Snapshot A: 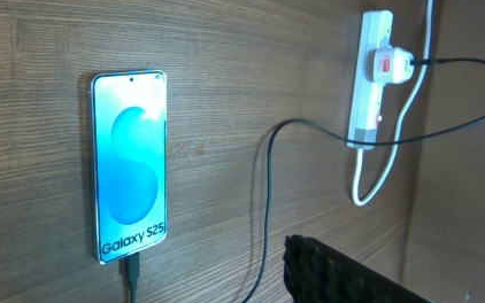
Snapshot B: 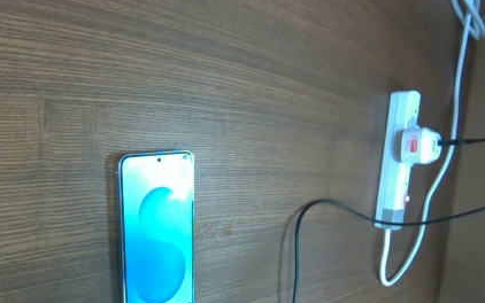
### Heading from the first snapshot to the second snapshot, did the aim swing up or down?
Up

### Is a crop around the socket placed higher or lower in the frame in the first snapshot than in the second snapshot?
Higher

